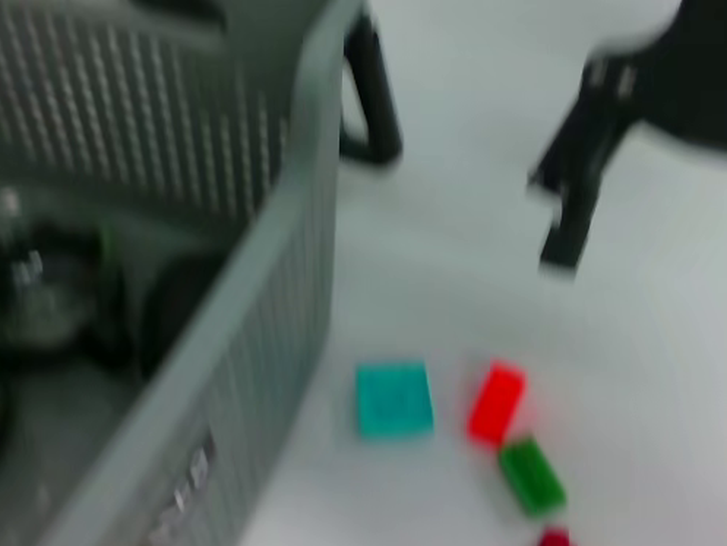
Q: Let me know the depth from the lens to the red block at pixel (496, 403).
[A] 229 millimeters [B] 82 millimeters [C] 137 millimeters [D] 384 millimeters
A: D
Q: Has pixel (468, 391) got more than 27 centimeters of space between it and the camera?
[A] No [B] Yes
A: B
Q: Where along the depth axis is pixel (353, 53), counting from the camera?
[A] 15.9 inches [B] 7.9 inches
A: A
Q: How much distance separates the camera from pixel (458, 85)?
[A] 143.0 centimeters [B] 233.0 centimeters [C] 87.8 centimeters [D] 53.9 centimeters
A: D
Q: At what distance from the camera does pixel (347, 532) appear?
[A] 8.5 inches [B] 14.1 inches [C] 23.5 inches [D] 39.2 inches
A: B
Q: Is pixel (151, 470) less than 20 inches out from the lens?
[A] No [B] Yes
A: B
